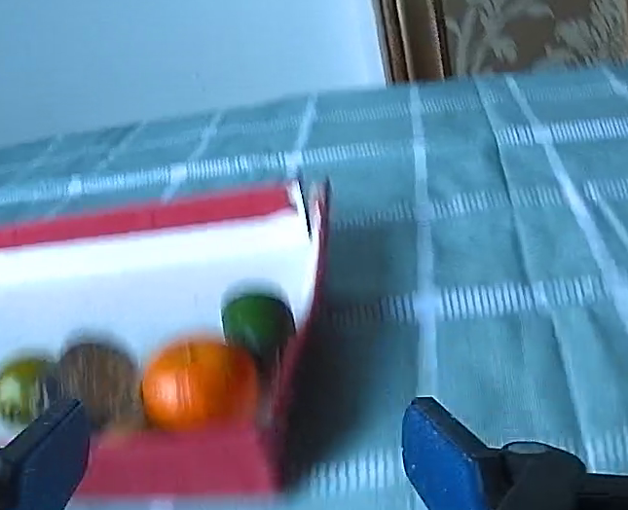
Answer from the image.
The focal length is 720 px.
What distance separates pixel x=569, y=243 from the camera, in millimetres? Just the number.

359

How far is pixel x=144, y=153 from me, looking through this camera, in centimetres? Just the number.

61.9

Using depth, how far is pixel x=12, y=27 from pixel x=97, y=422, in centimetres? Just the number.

77.0

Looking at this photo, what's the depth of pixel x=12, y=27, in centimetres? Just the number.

85.3

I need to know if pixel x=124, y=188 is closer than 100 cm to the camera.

yes

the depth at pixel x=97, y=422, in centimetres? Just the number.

24.4

